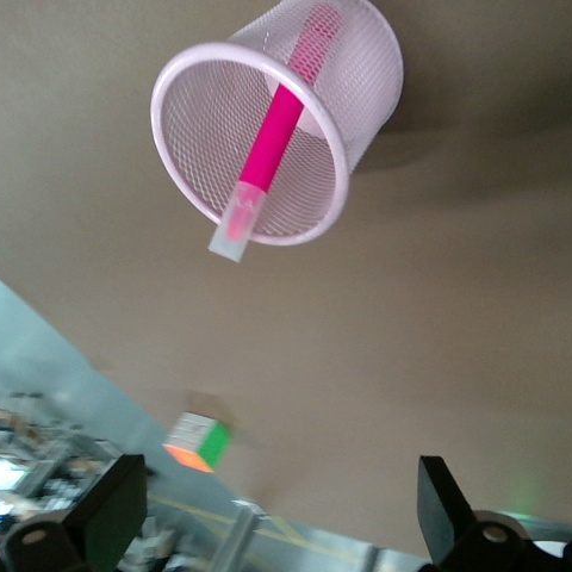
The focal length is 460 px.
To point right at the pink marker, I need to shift 1.5 cm right and 17.2 cm up.
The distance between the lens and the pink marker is 19.1 cm.
